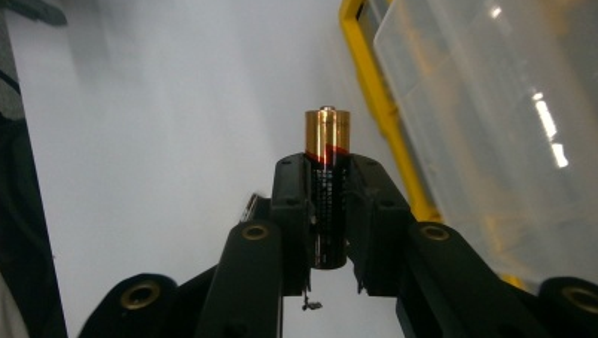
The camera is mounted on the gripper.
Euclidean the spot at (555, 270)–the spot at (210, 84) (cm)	35.1
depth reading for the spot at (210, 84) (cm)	37.1
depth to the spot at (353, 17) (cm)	36.7
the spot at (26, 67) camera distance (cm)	35.5
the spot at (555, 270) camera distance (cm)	20.3
